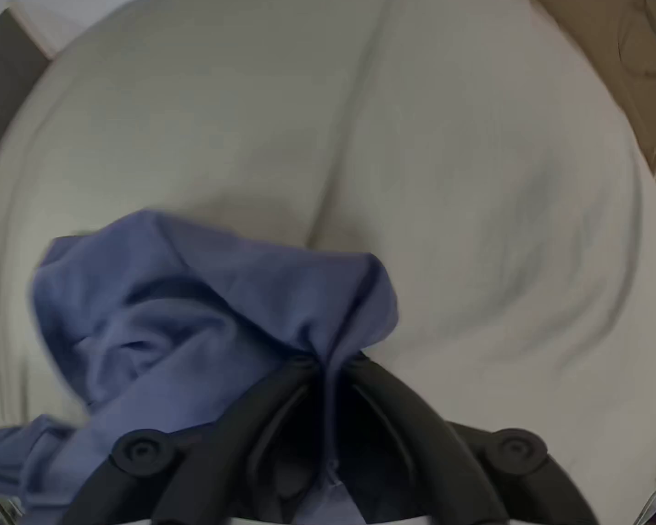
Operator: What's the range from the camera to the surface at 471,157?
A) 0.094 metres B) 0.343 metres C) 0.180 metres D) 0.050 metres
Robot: C) 0.180 metres
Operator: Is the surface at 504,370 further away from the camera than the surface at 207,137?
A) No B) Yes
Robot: A) No
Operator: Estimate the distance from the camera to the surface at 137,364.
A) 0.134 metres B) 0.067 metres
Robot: A) 0.134 metres
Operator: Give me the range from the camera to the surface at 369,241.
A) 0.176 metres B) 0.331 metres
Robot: A) 0.176 metres
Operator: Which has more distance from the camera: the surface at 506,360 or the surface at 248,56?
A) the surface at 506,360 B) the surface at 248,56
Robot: B) the surface at 248,56
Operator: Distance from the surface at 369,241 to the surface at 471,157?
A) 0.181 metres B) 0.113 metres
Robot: B) 0.113 metres
